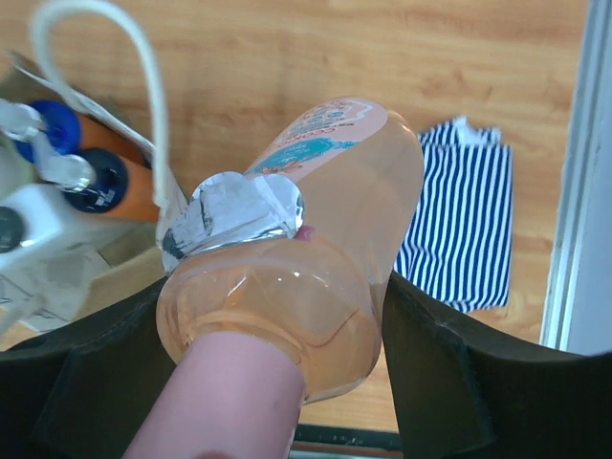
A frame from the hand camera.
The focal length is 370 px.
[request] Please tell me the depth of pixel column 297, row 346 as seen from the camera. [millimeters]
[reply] 88 mm.
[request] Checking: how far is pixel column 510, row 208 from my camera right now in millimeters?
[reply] 428 mm.
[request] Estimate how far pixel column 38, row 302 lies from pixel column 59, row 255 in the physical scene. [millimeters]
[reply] 43 mm.
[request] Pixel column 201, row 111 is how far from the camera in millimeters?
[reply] 440 mm.
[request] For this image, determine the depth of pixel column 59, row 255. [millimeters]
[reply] 328 mm.
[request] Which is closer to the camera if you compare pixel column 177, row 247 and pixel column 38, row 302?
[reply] Pixel column 177, row 247.
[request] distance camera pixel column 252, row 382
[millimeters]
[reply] 76 mm.
